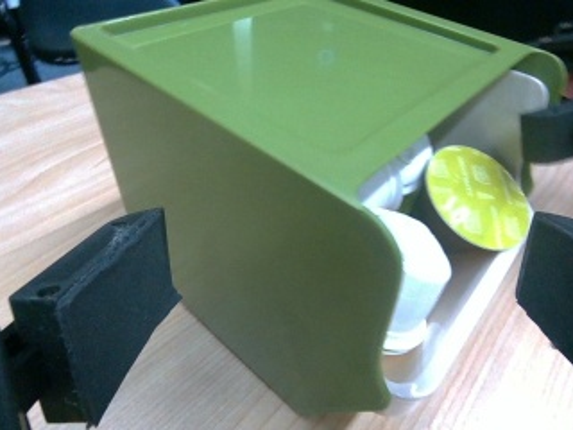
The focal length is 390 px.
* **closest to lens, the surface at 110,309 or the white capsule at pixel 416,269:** surface at 110,309
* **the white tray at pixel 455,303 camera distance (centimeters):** 15
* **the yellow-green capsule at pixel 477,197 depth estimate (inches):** 7
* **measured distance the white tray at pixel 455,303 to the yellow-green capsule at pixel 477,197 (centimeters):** 5
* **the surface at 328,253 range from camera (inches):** 4
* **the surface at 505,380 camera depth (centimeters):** 19
